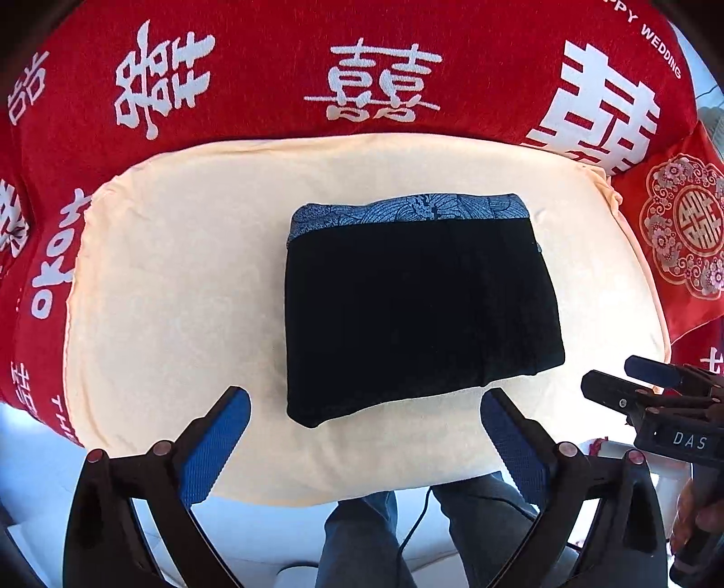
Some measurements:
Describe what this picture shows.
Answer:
A folded black item with a blue patterned edge lies on a cream cloth surrounded by red fabric with white characters, with gripper jaws in the foreground and a person's legs below.
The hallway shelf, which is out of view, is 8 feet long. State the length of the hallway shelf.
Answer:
The hallway shelf is 8 feet long.
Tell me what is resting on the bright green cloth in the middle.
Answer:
The cloth is cream, not green; folded dark fabric rests on it.
What distance is there between the spot at pixel [454, 277] and the point at [416, 311]? No need to be exact. Tell me briefly.
Answer:
approx 5 centimeters
At what distance from the camera does the spot at pixel [289, 423] appear? No need to be exact. Tell me briefly.
Answer:
Roughly 28 centimeters.
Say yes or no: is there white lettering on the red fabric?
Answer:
Yes, the red fabric has white characters and letters on it.
how much further back is the point at [416, 311] compared to the spot at pixel [515, 433]
No need to be exact. Answer in a sentence.
Answer:
The point at [416, 311] is 16 centimeters farther back.
i need the depth for the spot at pixel [454, 277]
No need to be exact. Tell me briefly.
Answer:
Estimated at 24 centimeters.
